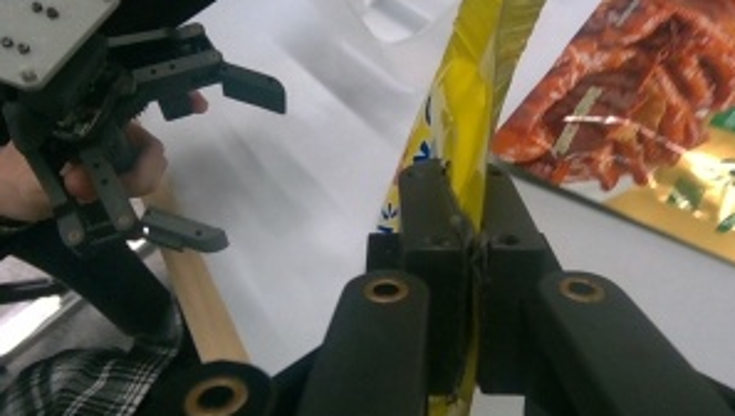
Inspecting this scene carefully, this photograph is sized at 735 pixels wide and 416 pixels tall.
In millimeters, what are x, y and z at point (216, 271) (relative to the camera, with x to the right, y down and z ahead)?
(-93, 39, 346)

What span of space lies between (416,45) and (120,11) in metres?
1.12

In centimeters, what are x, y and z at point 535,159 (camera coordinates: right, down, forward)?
(8.9, -2.6, 27.9)

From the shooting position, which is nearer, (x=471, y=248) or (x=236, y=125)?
(x=471, y=248)

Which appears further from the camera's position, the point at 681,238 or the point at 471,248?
the point at 681,238

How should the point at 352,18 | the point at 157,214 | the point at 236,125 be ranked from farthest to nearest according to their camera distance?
the point at 236,125, the point at 352,18, the point at 157,214

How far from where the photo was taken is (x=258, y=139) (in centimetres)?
39.8

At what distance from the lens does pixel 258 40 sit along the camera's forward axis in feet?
1.55

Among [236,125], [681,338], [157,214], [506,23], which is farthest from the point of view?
[236,125]

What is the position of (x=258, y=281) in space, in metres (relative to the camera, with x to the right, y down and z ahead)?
(-0.064, 0.043, 0.328)

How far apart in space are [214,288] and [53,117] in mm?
131

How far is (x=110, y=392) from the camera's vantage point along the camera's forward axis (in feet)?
1.27

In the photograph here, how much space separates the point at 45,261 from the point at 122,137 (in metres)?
0.22

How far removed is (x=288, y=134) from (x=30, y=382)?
28.4cm

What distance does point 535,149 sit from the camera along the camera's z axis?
28.3 centimetres

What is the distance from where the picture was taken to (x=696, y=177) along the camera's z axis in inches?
9.32

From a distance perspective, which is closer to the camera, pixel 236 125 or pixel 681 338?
pixel 681 338

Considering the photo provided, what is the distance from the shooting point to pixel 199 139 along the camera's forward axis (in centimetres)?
42.8

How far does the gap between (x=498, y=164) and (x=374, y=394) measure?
0.26 m

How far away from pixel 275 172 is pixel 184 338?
17.9cm

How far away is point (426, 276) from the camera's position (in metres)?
0.08

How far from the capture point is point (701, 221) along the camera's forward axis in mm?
229

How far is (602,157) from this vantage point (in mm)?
263
